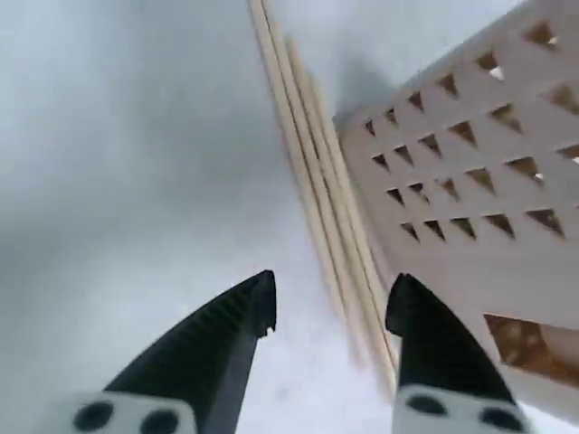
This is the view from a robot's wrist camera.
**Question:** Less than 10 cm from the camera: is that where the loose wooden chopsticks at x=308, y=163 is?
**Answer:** No

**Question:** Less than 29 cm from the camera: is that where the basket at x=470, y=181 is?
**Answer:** Yes

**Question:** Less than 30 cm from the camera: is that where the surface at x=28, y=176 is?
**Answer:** Yes

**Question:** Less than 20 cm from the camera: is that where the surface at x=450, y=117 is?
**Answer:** Yes

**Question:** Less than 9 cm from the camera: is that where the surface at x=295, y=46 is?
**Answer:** No

